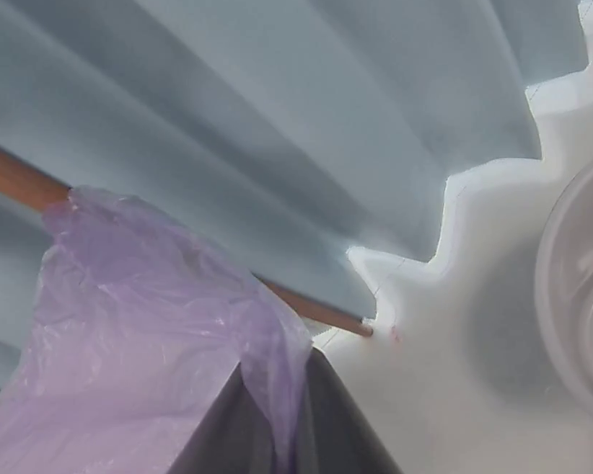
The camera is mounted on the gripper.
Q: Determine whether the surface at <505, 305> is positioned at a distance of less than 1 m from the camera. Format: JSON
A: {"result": true}
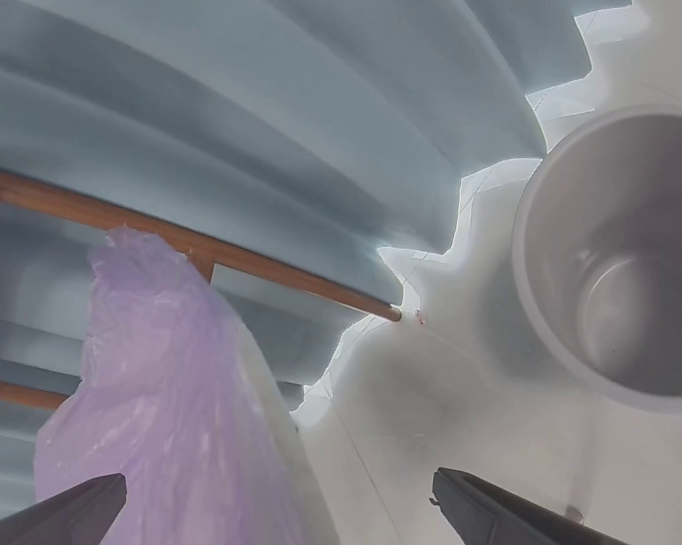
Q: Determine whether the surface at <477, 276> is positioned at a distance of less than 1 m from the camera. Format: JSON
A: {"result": true}
